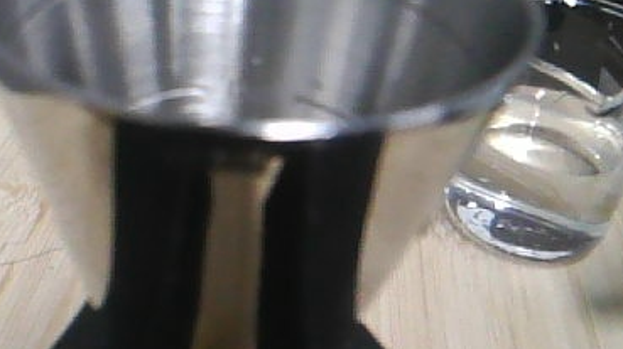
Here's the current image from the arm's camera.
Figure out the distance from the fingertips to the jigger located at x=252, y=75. 1.7 inches
